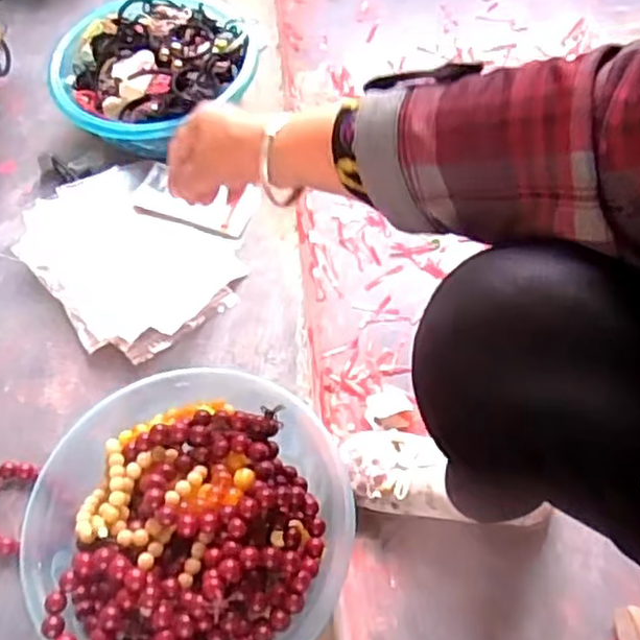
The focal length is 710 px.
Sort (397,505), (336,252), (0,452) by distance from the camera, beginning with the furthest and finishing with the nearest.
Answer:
1. (336,252)
2. (397,505)
3. (0,452)

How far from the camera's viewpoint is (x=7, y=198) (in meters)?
0.781

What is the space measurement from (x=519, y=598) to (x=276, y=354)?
360mm

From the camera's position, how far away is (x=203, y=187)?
51.8cm

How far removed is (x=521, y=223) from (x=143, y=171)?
1.754 feet

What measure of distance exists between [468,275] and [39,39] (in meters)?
0.773

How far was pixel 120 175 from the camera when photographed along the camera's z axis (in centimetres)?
76.9

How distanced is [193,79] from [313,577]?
51.4 cm

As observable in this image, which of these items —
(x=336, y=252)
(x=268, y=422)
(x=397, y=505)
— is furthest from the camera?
(x=336, y=252)

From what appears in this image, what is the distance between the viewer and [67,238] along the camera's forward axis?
723 mm

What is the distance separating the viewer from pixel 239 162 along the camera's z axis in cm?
49.3

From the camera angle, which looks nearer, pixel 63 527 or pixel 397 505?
pixel 63 527

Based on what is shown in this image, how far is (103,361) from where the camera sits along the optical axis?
66.5cm

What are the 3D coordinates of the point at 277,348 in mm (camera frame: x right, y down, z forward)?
(-40, 26, 678)

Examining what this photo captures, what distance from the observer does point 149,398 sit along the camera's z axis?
58.9 centimetres

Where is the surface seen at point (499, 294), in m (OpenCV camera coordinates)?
(0.097, -0.014, 0.376)

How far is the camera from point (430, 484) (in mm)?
721

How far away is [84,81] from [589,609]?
0.784 metres

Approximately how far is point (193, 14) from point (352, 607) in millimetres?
675

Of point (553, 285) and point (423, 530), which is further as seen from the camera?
point (423, 530)

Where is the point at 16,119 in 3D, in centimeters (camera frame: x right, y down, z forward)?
(-37.1, -24.7, 86.5)

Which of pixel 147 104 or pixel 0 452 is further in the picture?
pixel 147 104

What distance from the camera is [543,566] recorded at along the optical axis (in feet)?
2.429
